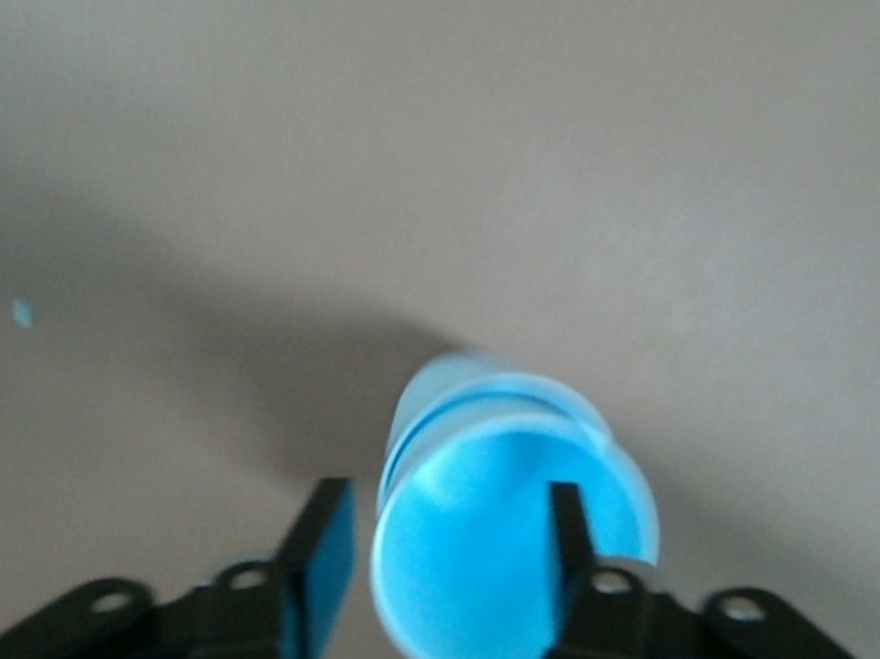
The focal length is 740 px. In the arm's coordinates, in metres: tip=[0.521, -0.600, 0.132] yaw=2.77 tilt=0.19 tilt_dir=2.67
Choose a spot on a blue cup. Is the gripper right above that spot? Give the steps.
Blue cup: pixel (440, 502)
Where the gripper would land: (410, 408)
Offset right in the picture ~ 0.007 m
Offset up in the picture ~ -0.025 m
Picture right, in the arm's axes = (cos(yaw), sin(yaw)) = (cos(2.77), sin(2.77)) = (-0.932, 0.363)
Picture up, in the arm's axes = (-sin(yaw), cos(yaw)) = (-0.363, -0.932)
Move = offset right * picture right + offset up * picture up = 0.007 * (-0.932, 0.363) + (-0.025) * (-0.363, -0.932) = (0.003, 0.026) m
Goal = tip + move = (0.521, -0.600) + (0.003, 0.026) = (0.524, -0.574) m
Distance to move = sqrt(0.003**2 + 0.026**2) = 0.026 m
Lined up (within 0.02 m)? 0.026 >= 0.02, so no
